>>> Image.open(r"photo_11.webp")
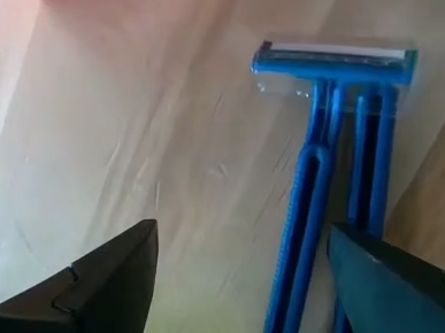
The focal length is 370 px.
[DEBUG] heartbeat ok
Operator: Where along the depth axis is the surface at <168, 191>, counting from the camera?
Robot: The surface at <168, 191> appears at a camera distance of 12.4 cm.
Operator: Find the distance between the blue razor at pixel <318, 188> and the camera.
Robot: The distance from the camera to the blue razor at pixel <318, 188> comes out to 10.7 cm.
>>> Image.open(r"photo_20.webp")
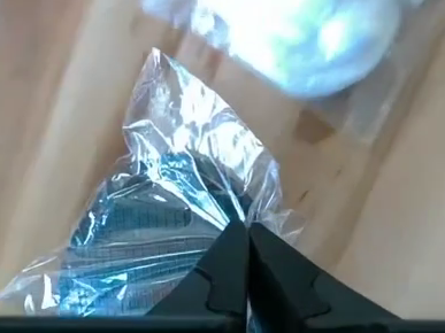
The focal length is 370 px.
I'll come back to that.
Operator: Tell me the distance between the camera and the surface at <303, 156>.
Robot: Measured from the camera, the surface at <303, 156> is 15.6 cm away.
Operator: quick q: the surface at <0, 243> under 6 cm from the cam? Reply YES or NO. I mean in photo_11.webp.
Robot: NO.
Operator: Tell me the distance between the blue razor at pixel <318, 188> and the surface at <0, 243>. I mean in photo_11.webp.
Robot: The blue razor at pixel <318, 188> and the surface at <0, 243> are 12.1 cm apart.
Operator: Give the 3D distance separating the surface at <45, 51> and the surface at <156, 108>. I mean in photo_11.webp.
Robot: A straight line from the surface at <45, 51> to the surface at <156, 108> would be 4.6 cm long.
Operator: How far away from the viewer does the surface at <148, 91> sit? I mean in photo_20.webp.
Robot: From where the picture was taken, the surface at <148, 91> is about 15.7 cm away.
